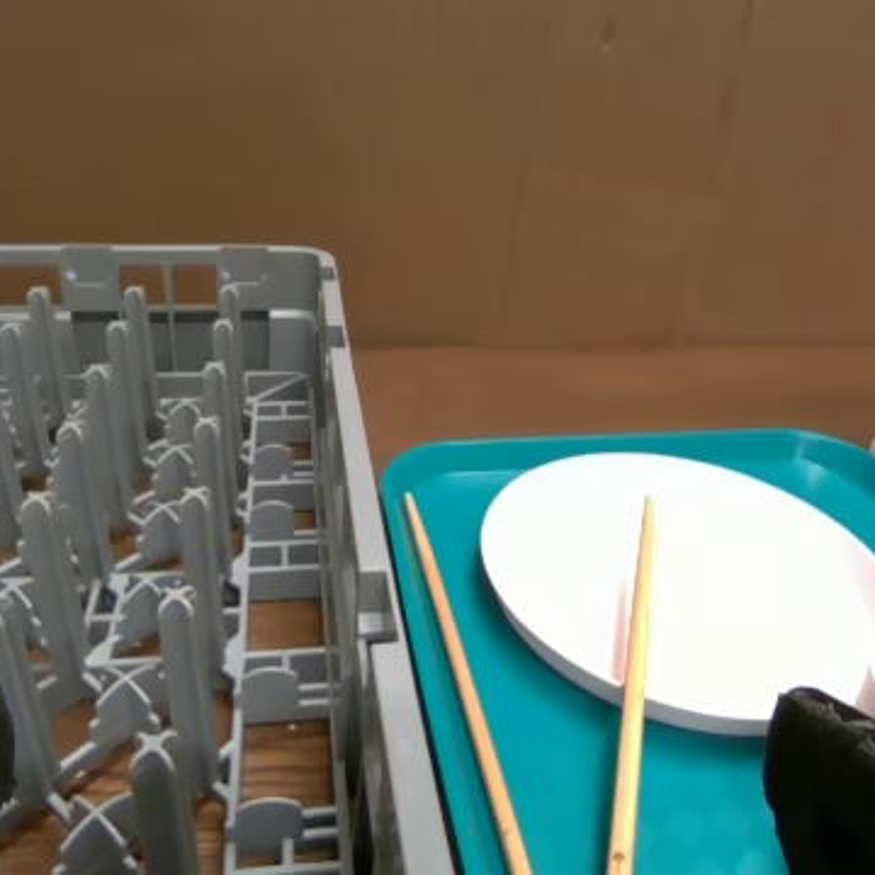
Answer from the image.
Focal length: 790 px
Tool tip moves 8 in along its heading. Still short of the chopstick at [501, 810] afterwards? (yes/no) -> No.
Determine the left-right offset of the chopstick at [501, 810] from the fingertips. Use inches. -> Right: 1.5 in.
In which lateral direction, left or right, does the white plate at [776, 596] sit relative to the gripper? -> Right.
Along the tool's pointing axis, how far past the tip is the white plate at [776, 596] (inches)? -> 8.8 in.
